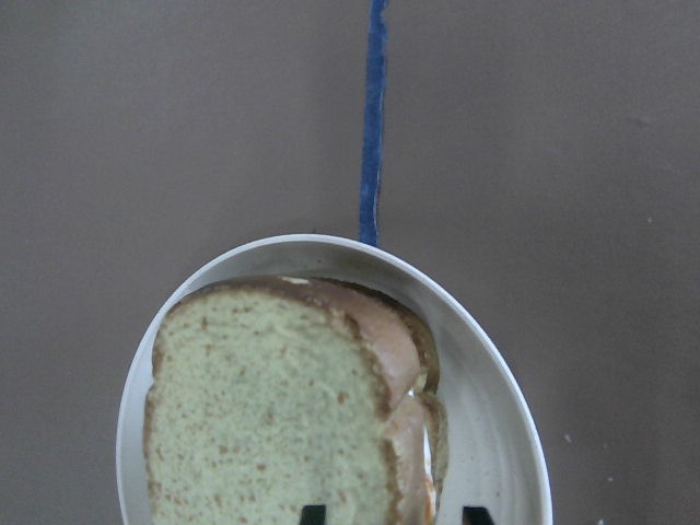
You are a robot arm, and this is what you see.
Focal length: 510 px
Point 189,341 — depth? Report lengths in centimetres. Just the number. 19.6
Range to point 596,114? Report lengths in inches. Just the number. 7.9
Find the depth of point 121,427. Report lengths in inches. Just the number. 10.0
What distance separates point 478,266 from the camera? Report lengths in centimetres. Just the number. 21.4
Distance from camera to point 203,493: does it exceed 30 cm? No
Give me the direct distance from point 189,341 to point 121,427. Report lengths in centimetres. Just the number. 9.4
